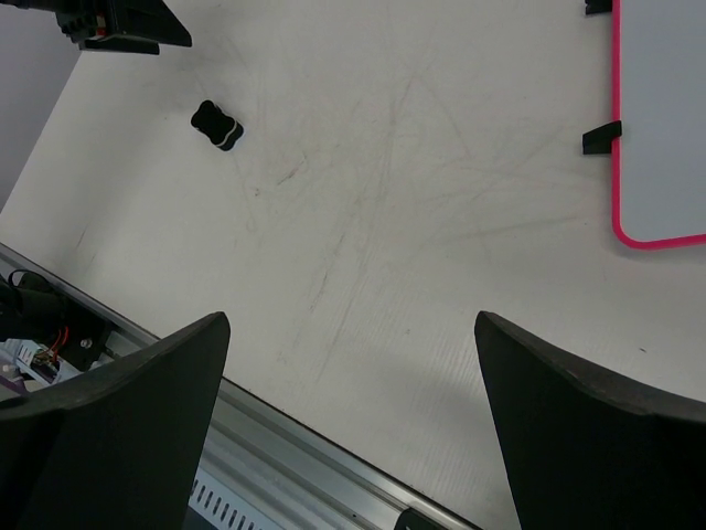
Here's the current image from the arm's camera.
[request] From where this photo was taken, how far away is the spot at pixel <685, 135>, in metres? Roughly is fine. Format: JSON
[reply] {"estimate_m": 0.31}
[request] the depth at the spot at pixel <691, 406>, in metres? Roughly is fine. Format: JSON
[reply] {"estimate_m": 0.07}
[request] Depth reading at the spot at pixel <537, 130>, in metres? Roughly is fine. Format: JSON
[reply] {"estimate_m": 0.40}
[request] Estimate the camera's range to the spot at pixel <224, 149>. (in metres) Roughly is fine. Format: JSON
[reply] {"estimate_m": 0.53}
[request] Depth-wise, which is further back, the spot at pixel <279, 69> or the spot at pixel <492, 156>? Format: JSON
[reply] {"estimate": "spot at pixel <279, 69>"}
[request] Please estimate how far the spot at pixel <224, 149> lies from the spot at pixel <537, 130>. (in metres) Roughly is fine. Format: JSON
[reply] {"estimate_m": 0.36}
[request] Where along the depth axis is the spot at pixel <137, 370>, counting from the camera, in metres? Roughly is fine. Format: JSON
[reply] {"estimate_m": 0.09}
